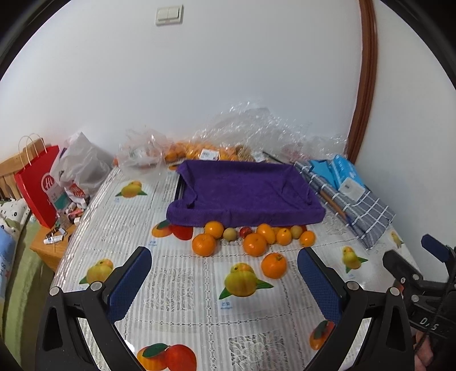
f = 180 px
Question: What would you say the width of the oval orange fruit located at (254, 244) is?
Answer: approximately 4.1 centimetres

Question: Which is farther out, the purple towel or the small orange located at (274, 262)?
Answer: the purple towel

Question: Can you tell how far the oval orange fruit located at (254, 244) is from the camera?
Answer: approximately 28.4 centimetres

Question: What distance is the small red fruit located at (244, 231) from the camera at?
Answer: approximately 31.9 centimetres

